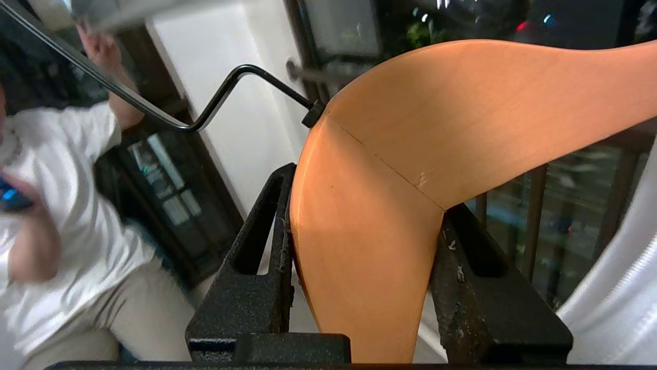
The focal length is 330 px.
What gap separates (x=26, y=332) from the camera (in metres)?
0.904

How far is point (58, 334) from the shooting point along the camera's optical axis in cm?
92.0

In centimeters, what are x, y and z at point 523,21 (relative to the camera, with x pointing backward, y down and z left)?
(-55.7, -27.7, -32.9)

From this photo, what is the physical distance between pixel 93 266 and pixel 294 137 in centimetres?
89.7

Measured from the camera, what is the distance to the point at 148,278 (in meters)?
1.055

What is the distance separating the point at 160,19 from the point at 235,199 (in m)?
0.749

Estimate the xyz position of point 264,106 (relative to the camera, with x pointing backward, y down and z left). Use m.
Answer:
(-1.437, -0.343, 0.279)

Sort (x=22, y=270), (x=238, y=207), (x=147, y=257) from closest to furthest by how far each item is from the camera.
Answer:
(x=22, y=270) < (x=147, y=257) < (x=238, y=207)

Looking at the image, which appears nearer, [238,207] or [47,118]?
[47,118]

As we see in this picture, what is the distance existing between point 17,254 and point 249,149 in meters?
0.832

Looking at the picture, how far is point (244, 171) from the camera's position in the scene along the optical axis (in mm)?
1485

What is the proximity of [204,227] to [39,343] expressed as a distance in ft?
2.436

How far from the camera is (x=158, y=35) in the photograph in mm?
1171

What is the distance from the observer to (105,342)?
0.975 metres

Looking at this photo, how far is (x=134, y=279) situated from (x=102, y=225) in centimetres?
19.5

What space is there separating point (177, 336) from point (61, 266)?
0.377 metres

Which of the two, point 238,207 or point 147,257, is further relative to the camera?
point 238,207

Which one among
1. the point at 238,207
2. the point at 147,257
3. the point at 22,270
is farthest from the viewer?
the point at 238,207

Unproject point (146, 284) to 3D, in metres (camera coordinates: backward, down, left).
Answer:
(-1.036, 0.310, 0.570)

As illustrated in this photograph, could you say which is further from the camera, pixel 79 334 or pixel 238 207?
pixel 238 207

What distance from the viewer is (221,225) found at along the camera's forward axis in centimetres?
161.5

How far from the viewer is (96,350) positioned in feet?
3.086

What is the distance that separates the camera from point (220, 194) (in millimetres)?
1573
